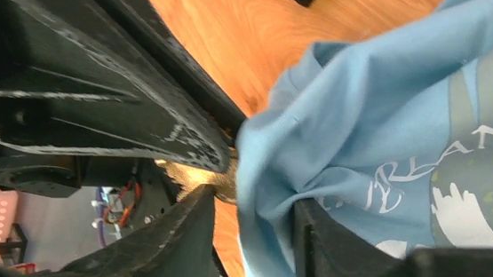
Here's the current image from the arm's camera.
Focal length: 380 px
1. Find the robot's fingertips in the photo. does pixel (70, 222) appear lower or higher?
lower
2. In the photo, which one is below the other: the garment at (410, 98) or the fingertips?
the fingertips
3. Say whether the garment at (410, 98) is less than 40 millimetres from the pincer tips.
no
